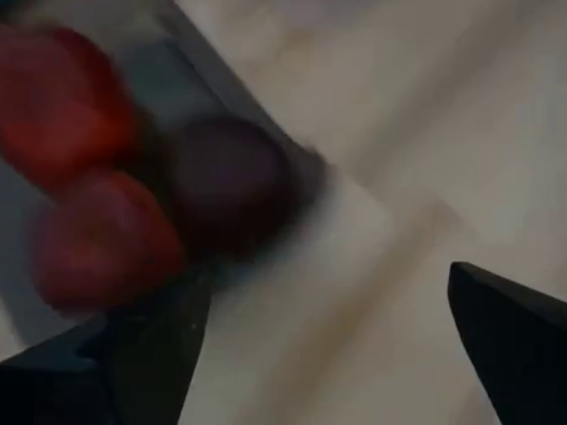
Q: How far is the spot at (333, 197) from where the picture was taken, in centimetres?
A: 24.1 cm.
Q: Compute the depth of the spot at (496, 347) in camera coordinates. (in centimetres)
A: 8.4 cm.
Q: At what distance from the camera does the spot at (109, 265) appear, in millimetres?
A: 157 mm.
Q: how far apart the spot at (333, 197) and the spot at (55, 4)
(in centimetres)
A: 23.9 cm.
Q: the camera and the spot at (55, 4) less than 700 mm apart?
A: Yes.
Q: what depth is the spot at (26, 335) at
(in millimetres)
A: 236 mm.
